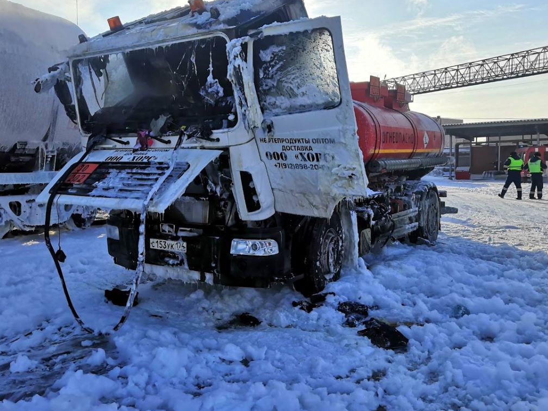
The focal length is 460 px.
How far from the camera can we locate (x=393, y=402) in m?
3.03

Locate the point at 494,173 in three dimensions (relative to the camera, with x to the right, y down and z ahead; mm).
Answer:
(14339, -2072, 30275)

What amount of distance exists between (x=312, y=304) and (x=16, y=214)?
5.99m

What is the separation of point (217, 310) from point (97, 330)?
1.17 meters

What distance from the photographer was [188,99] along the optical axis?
4.82m

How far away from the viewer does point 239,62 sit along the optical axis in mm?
4078

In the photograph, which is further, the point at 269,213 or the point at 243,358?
the point at 269,213

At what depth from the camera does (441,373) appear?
3.37m

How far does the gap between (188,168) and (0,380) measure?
2.09 m

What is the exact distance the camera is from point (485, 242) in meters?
8.17

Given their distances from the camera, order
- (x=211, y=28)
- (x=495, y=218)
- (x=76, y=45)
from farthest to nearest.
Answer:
(x=495, y=218) → (x=76, y=45) → (x=211, y=28)

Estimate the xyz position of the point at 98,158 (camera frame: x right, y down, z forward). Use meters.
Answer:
(-1.82, -0.49, 4.72)

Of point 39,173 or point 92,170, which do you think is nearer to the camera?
point 92,170

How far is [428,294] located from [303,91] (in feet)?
8.48

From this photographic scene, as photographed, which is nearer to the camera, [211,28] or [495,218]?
[211,28]

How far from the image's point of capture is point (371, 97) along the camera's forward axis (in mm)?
7250

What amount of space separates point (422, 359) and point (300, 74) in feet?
8.72

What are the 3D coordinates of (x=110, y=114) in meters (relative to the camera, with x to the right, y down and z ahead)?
(-1.78, -1.00, 4.98)

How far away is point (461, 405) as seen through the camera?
3.00 m

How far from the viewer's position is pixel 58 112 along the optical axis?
8.11m

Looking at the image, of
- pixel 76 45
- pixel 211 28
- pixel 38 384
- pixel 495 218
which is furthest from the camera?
pixel 495 218

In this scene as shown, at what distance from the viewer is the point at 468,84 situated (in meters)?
45.8

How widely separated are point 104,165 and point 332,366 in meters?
2.83
